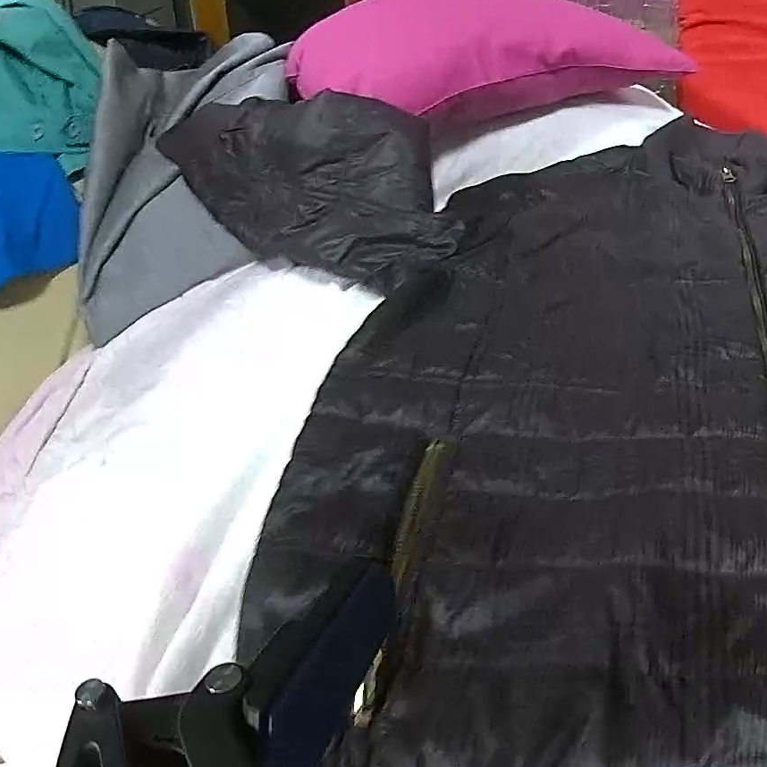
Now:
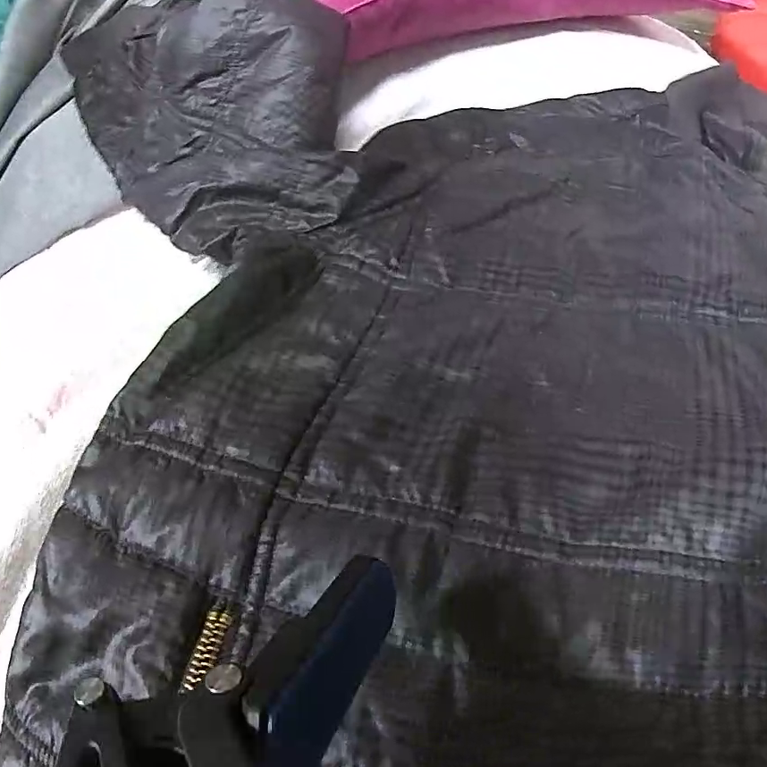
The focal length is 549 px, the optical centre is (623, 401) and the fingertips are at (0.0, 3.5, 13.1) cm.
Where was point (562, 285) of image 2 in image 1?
[597, 277]
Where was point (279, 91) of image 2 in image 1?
[392, 173]
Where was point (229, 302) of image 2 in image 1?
[404, 301]
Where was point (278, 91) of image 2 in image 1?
[392, 173]
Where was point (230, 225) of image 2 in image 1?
[386, 259]
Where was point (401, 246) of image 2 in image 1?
[496, 264]
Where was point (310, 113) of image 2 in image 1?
[418, 187]
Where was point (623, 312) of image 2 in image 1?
[635, 286]
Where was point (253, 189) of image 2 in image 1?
[397, 236]
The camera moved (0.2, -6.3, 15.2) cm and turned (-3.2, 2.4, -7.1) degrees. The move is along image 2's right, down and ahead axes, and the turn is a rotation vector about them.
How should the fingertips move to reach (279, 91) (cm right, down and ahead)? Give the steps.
In image 1: (392, 173)
Lens distortion: too large to triangulate
Depth by eye: about 19.9 cm
Right of the camera: about -17.0 cm
Down from the camera: about -15.3 cm
Offset = (right, down, depth) - fingertips = (-17.0, -15.3, 19.9) - (0.0, 3.5, 13.1) = (-17.0, -18.8, 6.8) cm
Would the fingertips close on that exact spot? no
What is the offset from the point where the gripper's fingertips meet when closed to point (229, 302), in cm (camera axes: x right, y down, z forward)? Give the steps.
In image 1: (404, 301)
Lens distortion: too large to triangulate
Depth by eye: about 16.1 cm
Right of the camera: about -14.5 cm
Down from the camera: about -3.6 cm
Offset = (right, down, depth) - fingertips = (-14.5, -3.6, 16.1) - (0.0, 3.5, 13.1) = (-14.5, -7.1, 3.0) cm
Would the fingertips close on that exact spot? no
